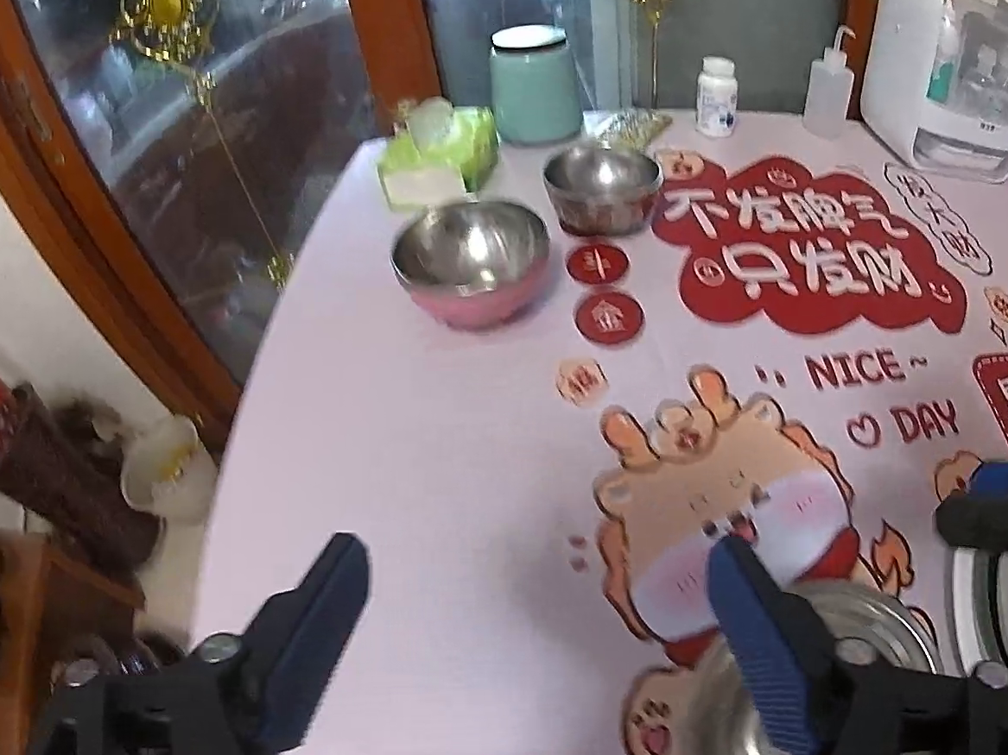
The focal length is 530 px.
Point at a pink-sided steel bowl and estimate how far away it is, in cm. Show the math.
Location: (472, 268)
Edges: (392, 264), (550, 264)
Size in pixels = 550 - 392 = 158 px
Real size ≈ 12.1 cm
Depth = focal length · real size / size in pixels = 530 · 12.1 / 158 = 40.6 cm
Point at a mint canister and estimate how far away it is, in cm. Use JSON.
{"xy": [534, 83], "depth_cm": 53.5}
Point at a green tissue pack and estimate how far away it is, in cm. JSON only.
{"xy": [441, 152], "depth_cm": 50.9}
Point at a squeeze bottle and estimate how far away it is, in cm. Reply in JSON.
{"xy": [830, 83], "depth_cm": 52.8}
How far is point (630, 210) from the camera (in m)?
0.45
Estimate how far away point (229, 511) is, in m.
0.35
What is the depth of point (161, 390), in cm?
108.7
